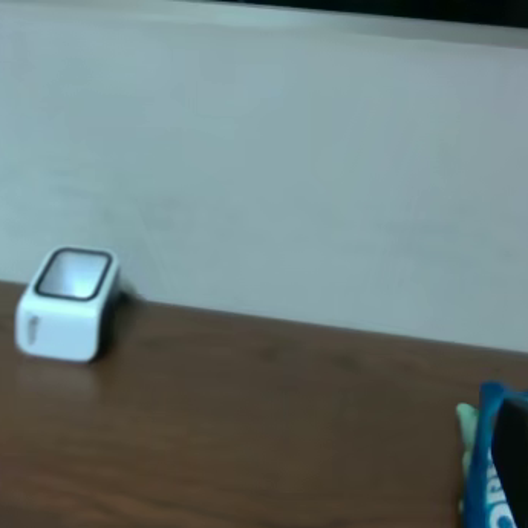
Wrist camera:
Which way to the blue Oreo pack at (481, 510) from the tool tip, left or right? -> Going by the photo, right.
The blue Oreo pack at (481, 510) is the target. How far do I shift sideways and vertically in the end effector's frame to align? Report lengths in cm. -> It's 18 cm to the right and 23 cm down in the gripper's frame.
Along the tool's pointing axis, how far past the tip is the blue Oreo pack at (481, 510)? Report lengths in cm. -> 18 cm or so.
